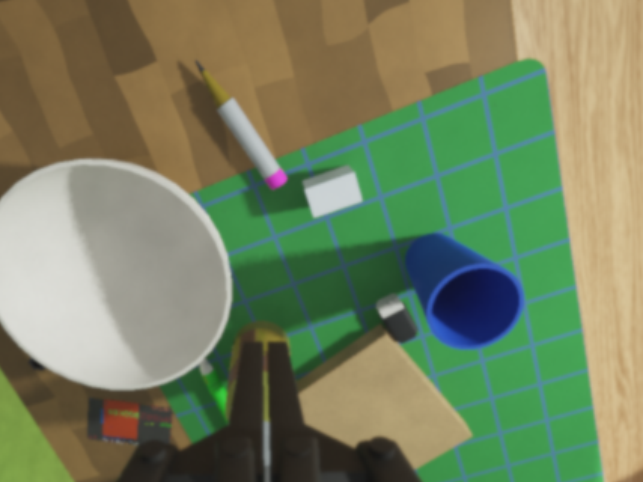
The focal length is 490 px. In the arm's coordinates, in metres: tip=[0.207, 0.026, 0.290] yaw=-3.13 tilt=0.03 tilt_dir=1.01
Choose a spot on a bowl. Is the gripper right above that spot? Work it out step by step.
Bowl: pixel (106, 273)
Spot straight below the gripper: (268, 172)
Gap right in the picture ≈ -0.144 m
Gap up in the picture ≈ -0.087 m
Picture right, in the arm's axes = (cos(yaw), sin(yaw)) = (cos(-3.13), sin(-3.13)) = (-1.000, -0.012)
Picture up, in the arm's axes = (-sin(yaw), cos(yaw)) = (0.012, -1.000)
Move = gap right * picture right + gap up * picture up = -0.144 * (-1.000, -0.012) + (-0.087) * (0.012, -1.000) = (0.143, 0.089) m
Target = tip + move = (0.207, 0.026) + (0.143, 0.089) = (0.350, 0.115) m
Length of the move = sqrt(0.143^2 + 0.089^2) = 0.168 m
Lined up (within 0.02 m)? 0.168 >= 0.02, so no
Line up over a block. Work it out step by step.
Block: pixel (332, 190)
Spot straight below the gripper: (268, 172)
Gap right in the picture ≈ 0.048 m
Gap up in the picture ≈ -0.011 m
Picture right, in the arm's axes = (cos(yaw), sin(yaw)) = (cos(-3.13), sin(-3.13)) = (-1.000, -0.012)
Picture up, in the arm's axes = (-sin(yaw), cos(yaw)) = (0.012, -1.000)
Move = gap right * picture right + gap up * picture up = 0.048 * (-1.000, -0.012) + (-0.011) * (0.012, -1.000) = (-0.048, 0.010) m
Target = tip + move = (0.207, 0.026) + (-0.048, 0.010) = (0.159, 0.036) m
Length of the move = sqrt((-0.048)^2 + 0.010^2) = 0.049 m
Lined up before moving (within 0.02 m)? 0.049 >= 0.02, so no
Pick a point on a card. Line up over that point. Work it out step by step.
Card: pixel (127, 422)
Spot straight below the gripper: (268, 172)
Gap right in the picture ≈ -0.148 m
Gap up in the picture ≈ -0.254 m
Picture right, in the arm's axes = (cos(yaw), sin(yaw)) = (cos(-3.13), sin(-3.13)) = (-1.000, -0.012)
Picture up, in the arm's axes = (-sin(yaw), cos(yaw)) = (0.012, -1.000)
Move = gap right * picture right + gap up * picture up = -0.148 * (-1.000, -0.012) + (-0.254) * (0.012, -1.000) = (0.145, 0.256) m
Target = tip + move = (0.207, 0.026) + (0.145, 0.256) = (0.352, 0.282) m
Length of the move = sqrt(0.145^2 + 0.256^2) = 0.294 m
Lined up before moving (within 0.02 m)? 0.294 >= 0.02, so no
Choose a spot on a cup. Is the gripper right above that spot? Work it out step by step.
Cup: pixel (467, 295)
Spot straight below the gripper: (268, 172)
Gap right in the picture ≈ 0.158 m
Gap up in the picture ≈ -0.093 m
Picture right, in the arm's axes = (cos(yaw), sin(yaw)) = (cos(-3.13), sin(-3.13)) = (-1.000, -0.012)
Picture up, in the arm's axes = (-sin(yaw), cos(yaw)) = (0.012, -1.000)
Move = gap right * picture right + gap up * picture up = 0.158 * (-1.000, -0.012) + (-0.093) * (0.012, -1.000) = (-0.159, 0.091) m
Target = tip + move = (0.207, 0.026) + (-0.159, 0.091) = (0.048, 0.117) m
Length of the move = sqrt((-0.159)^2 + 0.091^2) = 0.183 m
Lined up (within 0.02 m)? 0.183 >= 0.02, so no
